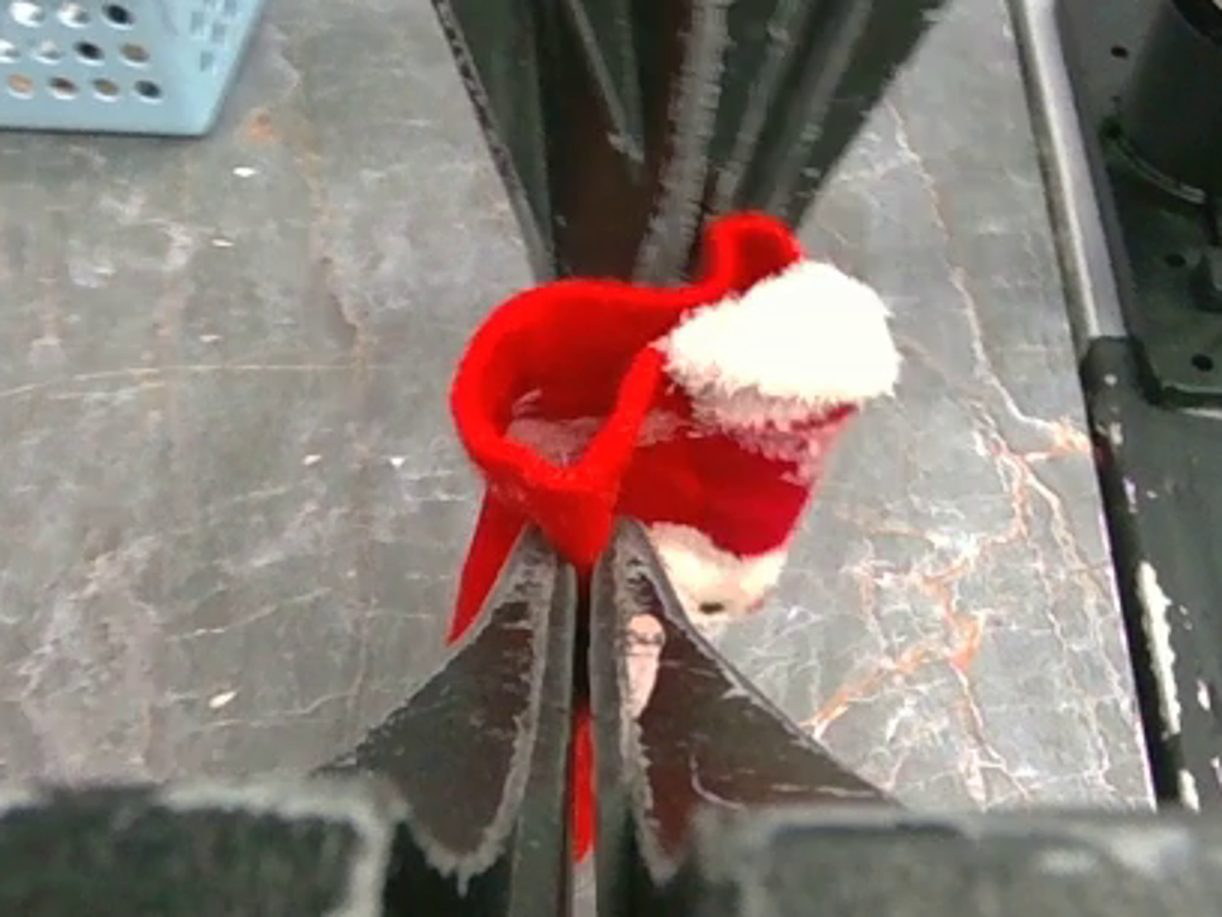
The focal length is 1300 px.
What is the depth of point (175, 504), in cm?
35.4
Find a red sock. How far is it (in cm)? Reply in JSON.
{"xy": [651, 400], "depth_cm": 13.3}
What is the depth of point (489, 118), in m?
0.171
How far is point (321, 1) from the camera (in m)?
0.494
